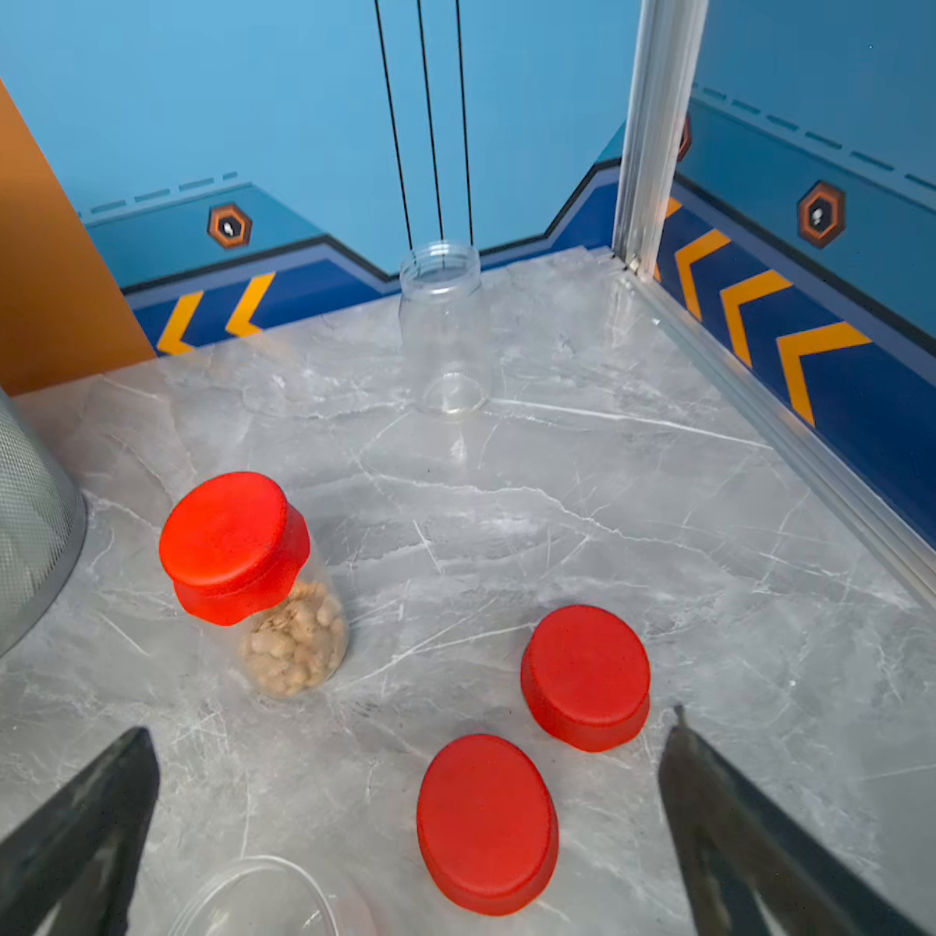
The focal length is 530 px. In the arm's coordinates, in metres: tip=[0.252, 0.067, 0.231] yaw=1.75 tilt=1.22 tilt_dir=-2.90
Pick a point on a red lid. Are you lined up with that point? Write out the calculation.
Red lid: at (488, 824)
Going straight down, the gripper lands at: (479, 890)
Offset right in the image ≈ 0.006 m
Offset up in the image ≈ 0.023 m
Image right, in the arm's axes = (cos(yaw), sin(yaw)) = (cos(1.75), sin(1.75)) = (-0.178, 0.984)
Image up, in the arm's axes = (-sin(yaw), cos(yaw)) = (-0.984, -0.178)
Move = offset right × image right + offset up × image up = 0.006 × (-0.178, 0.984) + 0.023 × (-0.984, -0.178) = (-0.024, 0.002) m
New position = tip + move = (0.252, 0.067) + (-0.024, 0.002) = (0.228, 0.069) m
Length of the move = √((-0.024)² + 0.002²) = 0.024 m
Lined up (within 0.02 m)? 0.024 ≥ 0.02, so no
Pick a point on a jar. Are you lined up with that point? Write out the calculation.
Jar: at (239, 557)
Going straight down, the gripper lands at: (479, 890)
Offset right in the image ≈ -0.097 m
Offset up in the image ≈ 0.106 m
Image right, in the arm's axes = (cos(yaw), sin(yaw)) = (cos(1.75), sin(1.75)) = (-0.178, 0.984)
Image up, in the arm's axes = (-sin(yaw), cos(yaw)) = (-0.984, -0.178)
Move = offset right × image right + offset up × image up = -0.097 × (-0.178, 0.984) + 0.106 × (-0.984, -0.178) = (-0.087, -0.114) m
New position = tip + move = (0.252, 0.067) + (-0.087, -0.114) = (0.165, -0.047) m
Length of the move = √((-0.087)² + (-0.114)²) = 0.143 m
Lined up (within 0.02 m)? 0.143 ≥ 0.02, so no
